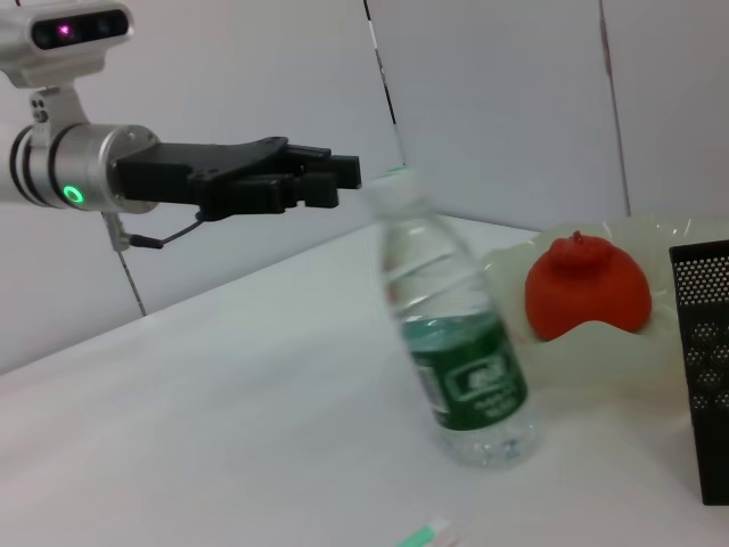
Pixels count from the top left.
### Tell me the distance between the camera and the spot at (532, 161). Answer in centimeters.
~73.1 centimeters.

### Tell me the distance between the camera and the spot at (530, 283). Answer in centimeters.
~51.9 centimeters.

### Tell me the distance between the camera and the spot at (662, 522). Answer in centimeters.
~33.1 centimeters.

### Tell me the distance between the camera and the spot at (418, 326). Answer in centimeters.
~37.5 centimeters.

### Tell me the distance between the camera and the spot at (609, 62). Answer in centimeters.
~59.5 centimeters.

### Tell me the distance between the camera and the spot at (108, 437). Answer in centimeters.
~56.4 centimeters.

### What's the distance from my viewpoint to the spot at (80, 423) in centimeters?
~60.4 centimeters.

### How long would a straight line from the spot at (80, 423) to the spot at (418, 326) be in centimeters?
~37.5 centimeters.

